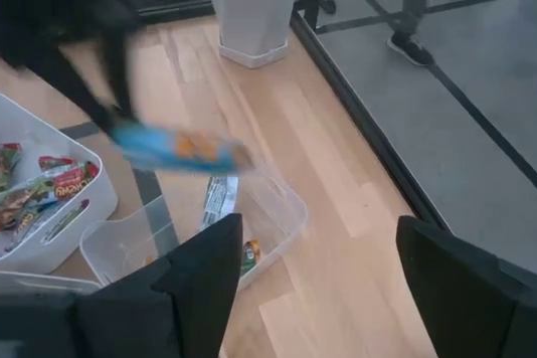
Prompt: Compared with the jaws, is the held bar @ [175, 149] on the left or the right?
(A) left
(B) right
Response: A

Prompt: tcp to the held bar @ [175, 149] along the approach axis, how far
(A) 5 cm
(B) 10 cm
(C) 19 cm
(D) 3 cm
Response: B

